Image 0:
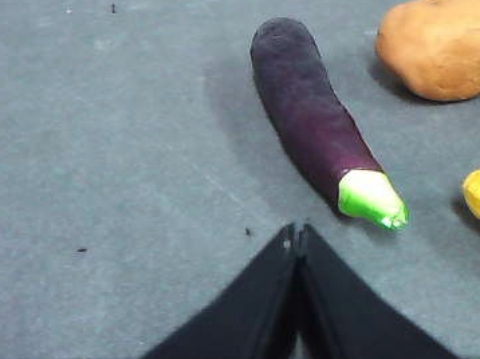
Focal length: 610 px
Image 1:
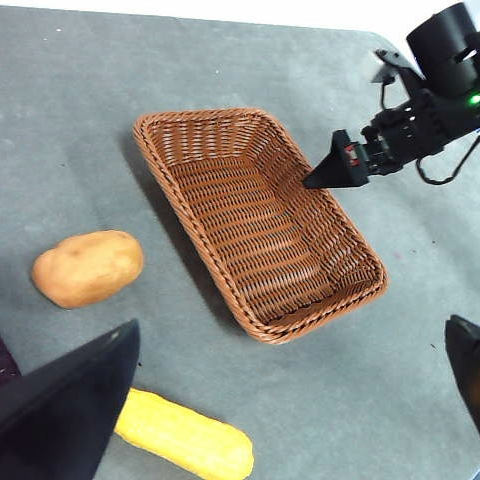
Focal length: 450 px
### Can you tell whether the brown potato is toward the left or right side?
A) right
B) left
B

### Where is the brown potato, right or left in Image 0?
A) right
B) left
A

